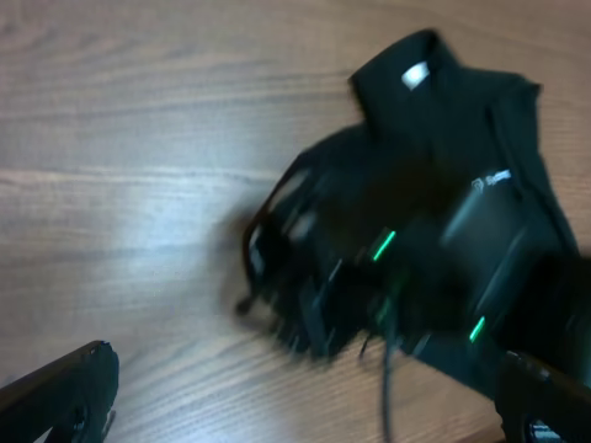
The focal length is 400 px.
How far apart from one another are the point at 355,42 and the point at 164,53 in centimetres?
22.4

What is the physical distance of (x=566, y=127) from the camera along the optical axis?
641 mm

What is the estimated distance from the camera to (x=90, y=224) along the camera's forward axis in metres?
0.348

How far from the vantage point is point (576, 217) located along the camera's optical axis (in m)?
0.637

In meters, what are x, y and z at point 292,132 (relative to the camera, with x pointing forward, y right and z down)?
(0.433, -0.003, -0.096)

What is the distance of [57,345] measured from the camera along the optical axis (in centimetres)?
33.2

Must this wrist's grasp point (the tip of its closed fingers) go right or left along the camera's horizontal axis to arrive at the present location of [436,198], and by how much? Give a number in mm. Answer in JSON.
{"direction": "right", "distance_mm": 65}

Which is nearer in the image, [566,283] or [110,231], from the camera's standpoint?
[566,283]

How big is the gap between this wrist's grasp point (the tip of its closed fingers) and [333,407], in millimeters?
379

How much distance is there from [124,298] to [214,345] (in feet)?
0.306

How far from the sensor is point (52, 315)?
332 mm

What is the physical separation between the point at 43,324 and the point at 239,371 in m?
0.174

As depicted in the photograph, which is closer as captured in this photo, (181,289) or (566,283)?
(566,283)

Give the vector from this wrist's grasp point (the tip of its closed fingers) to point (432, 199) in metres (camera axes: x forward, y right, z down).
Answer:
(0.093, 0.063, -0.044)

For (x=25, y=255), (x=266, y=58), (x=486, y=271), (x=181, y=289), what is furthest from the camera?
(x=266, y=58)

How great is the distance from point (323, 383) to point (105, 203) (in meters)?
0.283

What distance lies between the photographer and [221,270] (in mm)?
392

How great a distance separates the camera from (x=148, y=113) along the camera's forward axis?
0.373 m

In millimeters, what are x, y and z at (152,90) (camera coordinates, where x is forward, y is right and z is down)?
(376, -133, -122)

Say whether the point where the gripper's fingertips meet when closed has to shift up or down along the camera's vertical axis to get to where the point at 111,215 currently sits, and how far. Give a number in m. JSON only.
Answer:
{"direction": "up", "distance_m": 0.039}

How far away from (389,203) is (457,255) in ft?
0.139

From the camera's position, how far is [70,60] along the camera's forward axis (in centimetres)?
35.0

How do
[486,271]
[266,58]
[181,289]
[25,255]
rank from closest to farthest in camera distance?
[486,271] → [25,255] → [181,289] → [266,58]

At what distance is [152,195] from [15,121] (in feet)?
0.391

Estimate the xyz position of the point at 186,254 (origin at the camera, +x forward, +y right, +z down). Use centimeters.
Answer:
(37.9, -10.1, 3.1)

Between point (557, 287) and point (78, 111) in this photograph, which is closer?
point (557, 287)

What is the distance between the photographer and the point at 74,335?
0.338 metres
